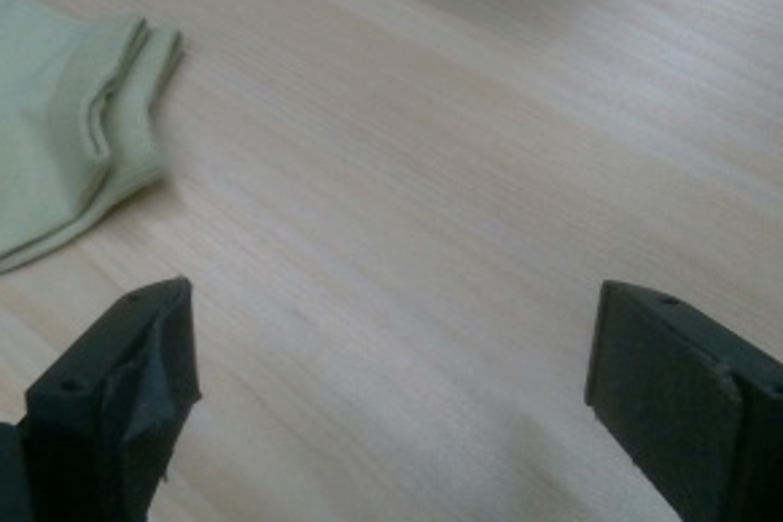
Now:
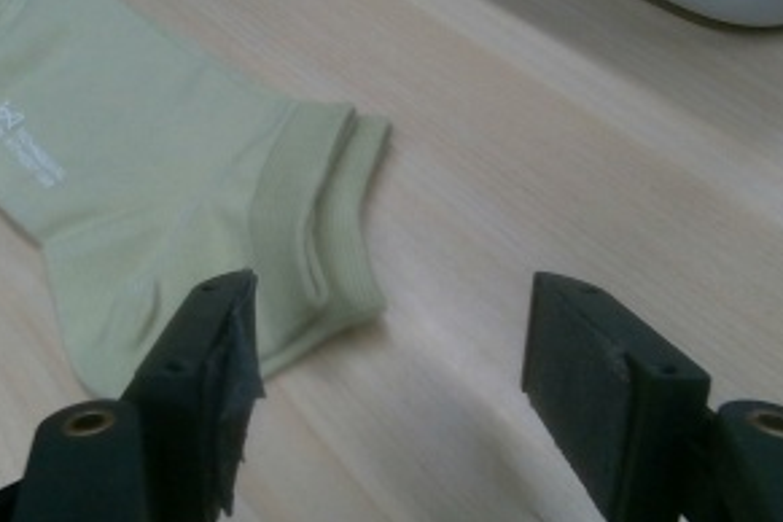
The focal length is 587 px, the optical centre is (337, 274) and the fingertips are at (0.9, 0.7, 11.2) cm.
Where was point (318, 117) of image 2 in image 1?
[112, 28]
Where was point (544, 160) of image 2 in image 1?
[318, 52]
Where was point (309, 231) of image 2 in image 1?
[95, 110]
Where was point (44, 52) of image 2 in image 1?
out of view
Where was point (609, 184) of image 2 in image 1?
[372, 66]
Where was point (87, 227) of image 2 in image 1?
out of view
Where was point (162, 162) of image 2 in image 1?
out of view
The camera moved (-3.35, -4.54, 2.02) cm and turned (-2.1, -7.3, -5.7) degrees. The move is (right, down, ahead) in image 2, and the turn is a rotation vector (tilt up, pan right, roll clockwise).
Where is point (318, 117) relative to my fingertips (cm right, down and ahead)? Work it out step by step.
Same point in image 1: (112, 28)
Lens distortion: small
Without the rotation = (112, 28) rotated by (2.1, 7.3, 5.7) degrees = (217, -5)
Parallax in y = -5 − 117 = -122 px
Pixels from centre = -5 − 274 = -279 px
Depth = (focal length × move down − pixels from centre × move ahead) / parallax = (587 × (-4.54) − (-279) × 2.02) / (-122) = (-2664.98 − (-563.58)) / (-122) = -2101.4 / (-122) = 17.2 cm
Right of the camera = (x − centre x) × depth / focal length = (318 − 337) × 17.2 / 587 = -0.6 cm
Down from the camera = (y − centre y) × depth / focal length = (117 − 274) × 17.2 / 587 = -4.6 cm
Offset = (right, down, depth) − fingertips = (-0.6, -4.6, 17.2) − (0.9, 0.7, 11.2) = (-1.5, -5.3, 6.0) cm
Is that point where the fingertips would close? no
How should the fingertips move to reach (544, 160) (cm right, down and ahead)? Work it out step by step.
Same point in image 1: (318, 52)
Lens distortion: small
Without the rotation = (318, 52) rotated by (2.1, 7.3, 5.7) degrees = (417, 28)
Parallax in y = 28 − 160 = -132 px
Pixels from centre = 28 − 274 = -246 px
Depth = (focal length × move down − pixels from centre × move ahead) / parallax = (587 × (-4.54) − (-246) × 2.02) / (-132) = (-2664.98 − (-496.92)) / (-132) = -2168.06 / (-132) = 16.4 cm
Right of the camera = (x − centre x) × depth / focal length = (544 − 337) × 16.4 / 587 = 5.8 cm
Down from the camera = (y − centre y) × depth / focal length = (160 − 274) × 16.4 / 587 = -3.2 cm
Offset = (right, down, depth) − fingertips = (5.8, -3.2, 16.4) − (0.9, 0.7, 11.2) = (4.9, -3.9, 5.2) cm
Is that point where the fingertips would close? no
